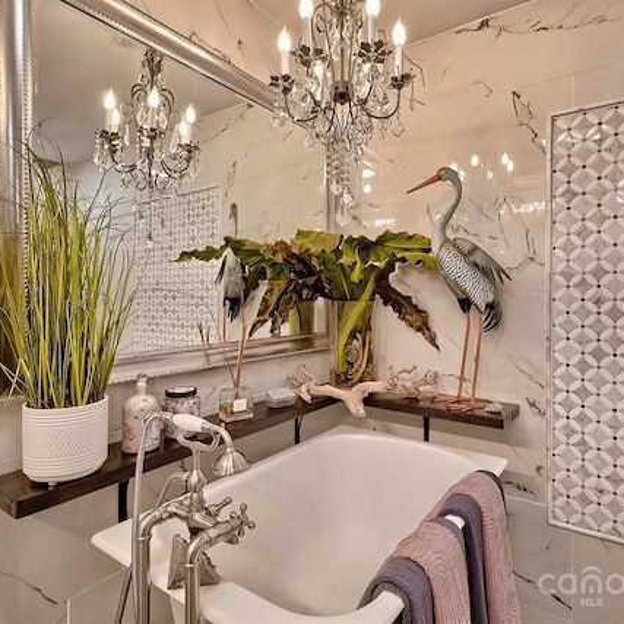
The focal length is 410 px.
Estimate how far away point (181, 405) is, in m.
1.264
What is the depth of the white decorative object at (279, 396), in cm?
164.8
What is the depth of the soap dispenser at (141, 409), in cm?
114.6
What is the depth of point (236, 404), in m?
1.452
